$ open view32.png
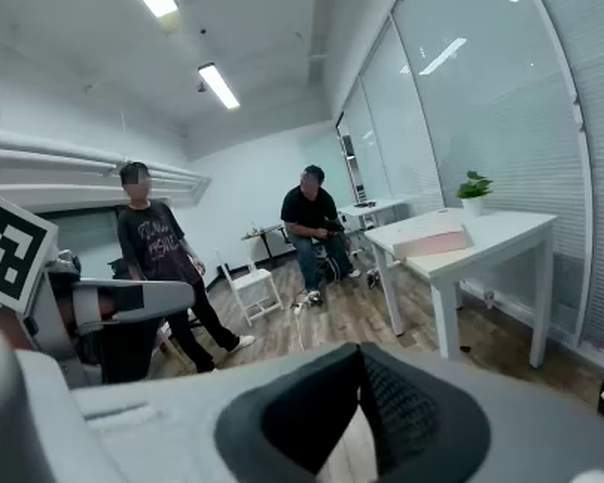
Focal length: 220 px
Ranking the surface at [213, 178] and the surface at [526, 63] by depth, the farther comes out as the surface at [213, 178].
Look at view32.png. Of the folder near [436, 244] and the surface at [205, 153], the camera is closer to the folder near [436, 244].
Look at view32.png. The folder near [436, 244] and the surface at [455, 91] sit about 4 ft from each other.
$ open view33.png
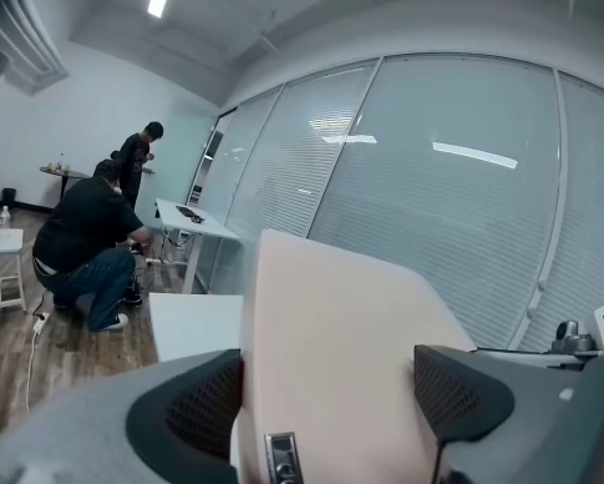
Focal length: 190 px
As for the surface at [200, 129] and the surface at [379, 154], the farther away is the surface at [200, 129].
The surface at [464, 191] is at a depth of 2 ft.
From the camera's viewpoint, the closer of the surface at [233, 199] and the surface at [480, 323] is the surface at [480, 323].
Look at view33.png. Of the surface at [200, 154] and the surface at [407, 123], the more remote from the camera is the surface at [200, 154].
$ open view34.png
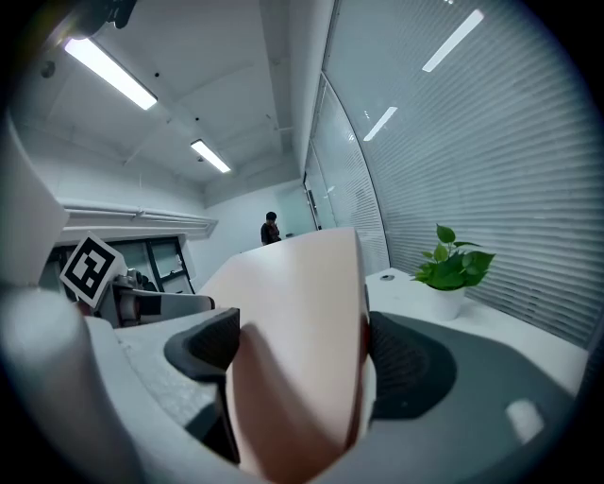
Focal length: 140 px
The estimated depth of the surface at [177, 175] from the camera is 9 ft.
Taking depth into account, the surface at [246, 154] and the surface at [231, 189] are 4 ft apart.
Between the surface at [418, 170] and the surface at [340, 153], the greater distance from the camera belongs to the surface at [340, 153].
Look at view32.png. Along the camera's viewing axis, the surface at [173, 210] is 13 ft out.
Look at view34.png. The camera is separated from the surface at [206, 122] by 6 ft.
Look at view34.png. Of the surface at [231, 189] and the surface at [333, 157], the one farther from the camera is the surface at [231, 189].
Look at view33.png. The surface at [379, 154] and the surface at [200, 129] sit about 12 ft from each other.
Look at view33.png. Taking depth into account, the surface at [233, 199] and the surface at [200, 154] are 7 ft apart.
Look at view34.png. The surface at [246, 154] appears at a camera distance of 11 ft.
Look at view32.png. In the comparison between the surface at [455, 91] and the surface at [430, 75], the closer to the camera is the surface at [455, 91].
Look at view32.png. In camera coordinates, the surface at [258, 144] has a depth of 15 ft.
